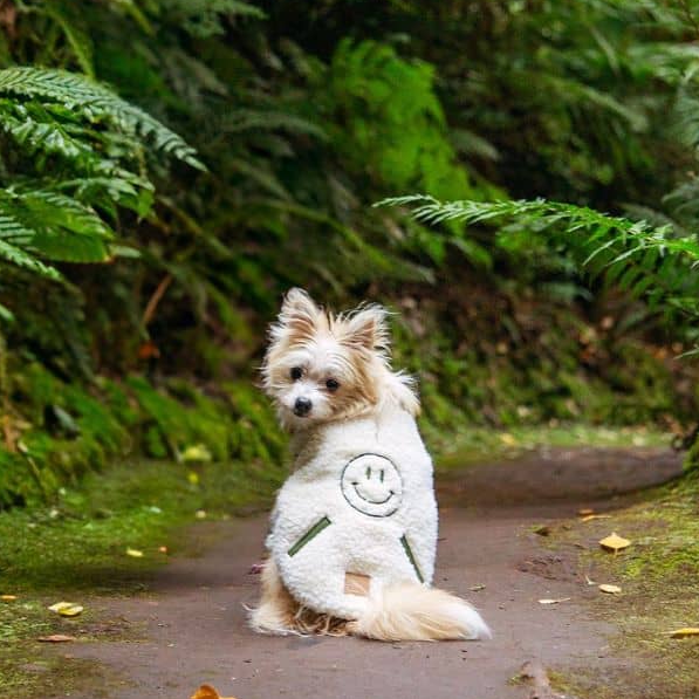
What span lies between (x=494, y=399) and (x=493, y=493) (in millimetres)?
3857

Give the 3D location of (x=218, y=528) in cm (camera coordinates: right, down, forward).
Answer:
(-70, 96, 615)

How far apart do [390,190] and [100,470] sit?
433 centimetres

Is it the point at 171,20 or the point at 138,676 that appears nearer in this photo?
the point at 138,676

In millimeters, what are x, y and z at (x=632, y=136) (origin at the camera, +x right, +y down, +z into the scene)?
(2973, -2238, 12095)

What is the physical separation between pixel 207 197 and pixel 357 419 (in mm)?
4721

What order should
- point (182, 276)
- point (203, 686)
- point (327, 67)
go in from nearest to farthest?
1. point (203, 686)
2. point (182, 276)
3. point (327, 67)

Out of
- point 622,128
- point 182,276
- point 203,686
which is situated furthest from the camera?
point 622,128

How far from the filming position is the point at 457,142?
10.3m

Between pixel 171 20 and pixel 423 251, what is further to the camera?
pixel 423 251

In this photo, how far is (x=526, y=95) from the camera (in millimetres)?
11559

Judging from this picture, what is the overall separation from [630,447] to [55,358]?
4.71 m

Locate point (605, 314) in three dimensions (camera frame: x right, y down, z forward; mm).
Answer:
(2813, -388, 12691)

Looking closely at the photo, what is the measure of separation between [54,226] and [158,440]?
2894 mm

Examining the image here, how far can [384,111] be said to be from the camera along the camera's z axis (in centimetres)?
936

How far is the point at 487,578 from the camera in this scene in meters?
4.61

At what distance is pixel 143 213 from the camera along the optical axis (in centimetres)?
545

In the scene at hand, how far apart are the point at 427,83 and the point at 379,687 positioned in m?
7.04

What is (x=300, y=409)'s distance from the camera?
165 inches

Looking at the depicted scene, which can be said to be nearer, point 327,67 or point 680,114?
point 680,114

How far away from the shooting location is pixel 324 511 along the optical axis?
12.9 ft

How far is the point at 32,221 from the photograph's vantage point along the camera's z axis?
472cm

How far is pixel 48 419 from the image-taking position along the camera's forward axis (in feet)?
21.9
